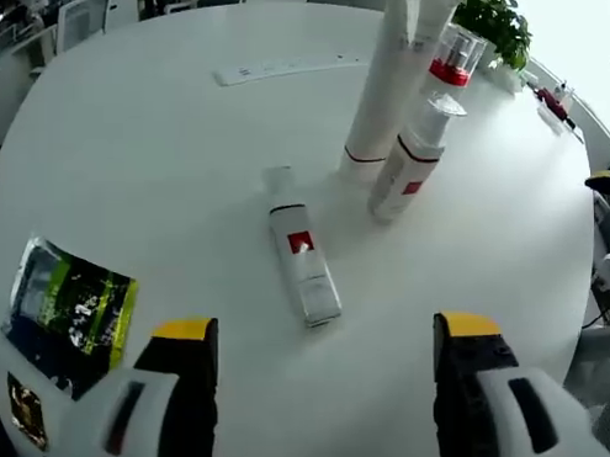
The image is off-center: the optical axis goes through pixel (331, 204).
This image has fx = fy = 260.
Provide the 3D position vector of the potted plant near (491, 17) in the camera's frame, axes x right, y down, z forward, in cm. (54.9, -61.1, 58.1)
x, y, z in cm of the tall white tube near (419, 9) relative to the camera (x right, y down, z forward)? (5.8, -11.9, 12.3)
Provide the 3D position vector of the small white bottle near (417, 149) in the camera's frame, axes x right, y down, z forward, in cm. (5.9, -3.3, 16.3)
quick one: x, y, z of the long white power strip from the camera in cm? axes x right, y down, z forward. (-13.4, -18.4, 33.9)
